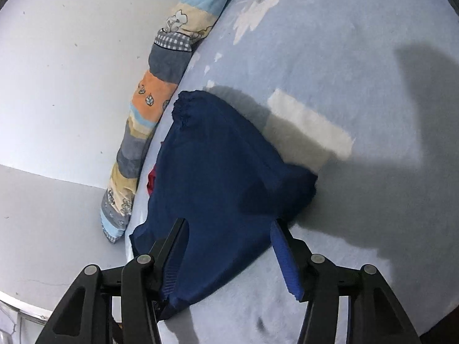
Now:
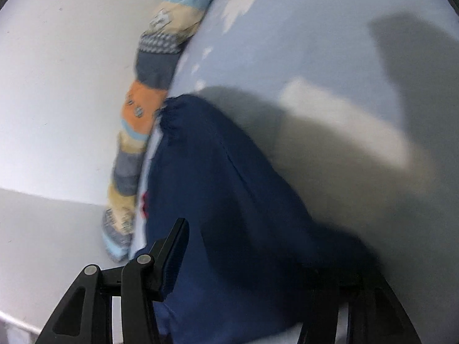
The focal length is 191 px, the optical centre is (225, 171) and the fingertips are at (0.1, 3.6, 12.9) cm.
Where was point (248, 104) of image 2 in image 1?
[246, 104]
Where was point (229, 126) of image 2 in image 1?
[240, 118]
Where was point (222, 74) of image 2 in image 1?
[228, 78]
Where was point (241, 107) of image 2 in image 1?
[242, 105]
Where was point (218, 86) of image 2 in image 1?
[225, 87]
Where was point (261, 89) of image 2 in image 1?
[257, 94]
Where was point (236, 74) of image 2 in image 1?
[240, 80]
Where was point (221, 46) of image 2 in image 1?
[230, 54]
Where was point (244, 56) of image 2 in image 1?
[249, 66]
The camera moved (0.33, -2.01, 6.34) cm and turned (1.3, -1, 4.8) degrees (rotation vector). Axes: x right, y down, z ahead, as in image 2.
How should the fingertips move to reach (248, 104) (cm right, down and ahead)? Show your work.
Same point in image 1: (246, 104)
Lens distortion: small
Corrected for the turn = (246, 104) rotated by (-1.3, 1, -4.8) degrees = (244, 107)
Shift in x = 244 - 248 = -4 px, too small to triangulate
Depth: about 15.1 cm
Right of the camera: about 1.9 cm
Down from the camera: about -5.6 cm
From the fingertips = (right, down, depth) - fingertips = (1.9, -5.6, 15.1) - (0.1, 3.6, 12.9) = (1.8, -9.2, 2.2) cm
Between the fingers? no
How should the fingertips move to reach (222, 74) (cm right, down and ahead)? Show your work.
Same point in image 1: (228, 78)
Lens distortion: too large to triangulate
Depth: about 20.6 cm
Right of the camera: about -0.4 cm
Down from the camera: about -11.6 cm
From the fingertips = (right, down, depth) - fingertips = (-0.4, -11.6, 20.6) - (0.1, 3.6, 12.9) = (-0.5, -15.2, 7.7) cm
Between the fingers? no
